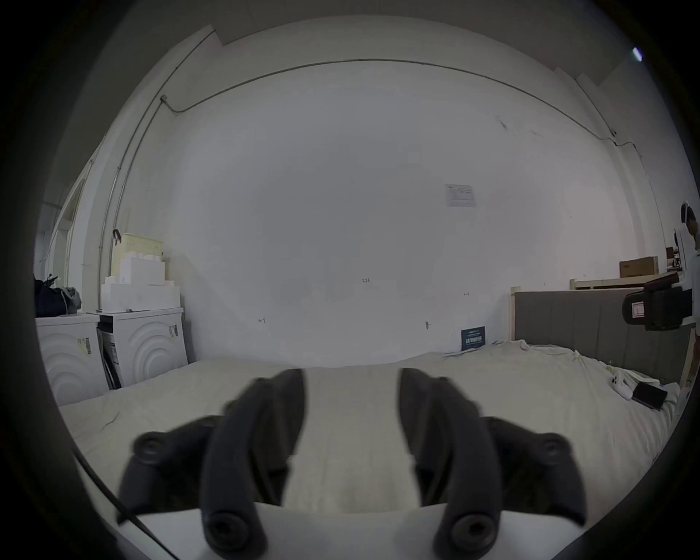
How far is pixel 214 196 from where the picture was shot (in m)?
1.251

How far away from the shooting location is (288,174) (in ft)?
4.020

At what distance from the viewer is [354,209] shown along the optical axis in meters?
1.192

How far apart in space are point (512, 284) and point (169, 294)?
2.296 metres

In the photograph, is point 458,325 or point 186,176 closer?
point 458,325

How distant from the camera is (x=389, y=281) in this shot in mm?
1160

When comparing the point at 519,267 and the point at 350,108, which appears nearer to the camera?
the point at 519,267

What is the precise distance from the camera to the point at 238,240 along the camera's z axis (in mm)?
1219

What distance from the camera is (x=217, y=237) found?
4.039 ft

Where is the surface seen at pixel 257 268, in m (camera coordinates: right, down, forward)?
(-0.575, -0.078, 1.201)

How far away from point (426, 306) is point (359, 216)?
659 millimetres

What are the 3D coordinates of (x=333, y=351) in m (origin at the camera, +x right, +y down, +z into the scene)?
(-0.101, 0.407, 1.144)

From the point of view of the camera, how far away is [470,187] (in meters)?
1.168

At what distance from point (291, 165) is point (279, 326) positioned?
1058mm

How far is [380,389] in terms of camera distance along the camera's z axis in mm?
737

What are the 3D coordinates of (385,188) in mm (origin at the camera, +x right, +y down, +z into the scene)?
(214, -573, 1191)

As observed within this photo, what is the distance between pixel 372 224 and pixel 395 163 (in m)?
0.470

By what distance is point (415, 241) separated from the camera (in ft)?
3.829

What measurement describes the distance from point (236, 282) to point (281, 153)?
0.946 metres

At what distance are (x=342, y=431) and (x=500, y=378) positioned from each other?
0.617m

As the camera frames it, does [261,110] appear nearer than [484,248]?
No
